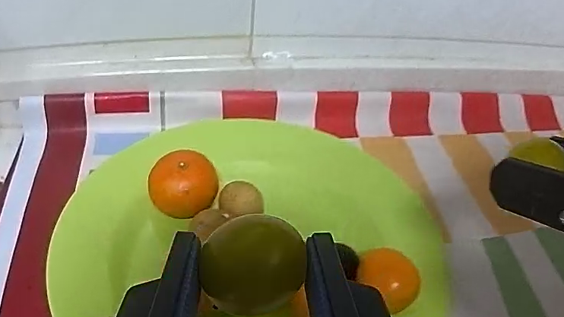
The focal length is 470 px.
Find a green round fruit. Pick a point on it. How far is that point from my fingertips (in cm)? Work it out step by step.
Where the fingertips would meet: pixel (251, 248), depth ~ 13.1 cm
Green round fruit: pixel (255, 261), depth ~ 11.1 cm
Ahead = object depth - fingertip depth = 11.1 - 13.1 = -2.0 cm
Right of the fingertips ~ 0.1 cm
Down from the fingertips ~ -0.2 cm
Distance = sqrt(ahead**2 + right**2 + down**2) = sqrt((-2.0)**2 + 0.1**2 + (-0.2)**2) = 2.0 cm
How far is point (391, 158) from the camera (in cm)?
33.4
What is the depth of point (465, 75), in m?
0.373
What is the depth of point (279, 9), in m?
0.332
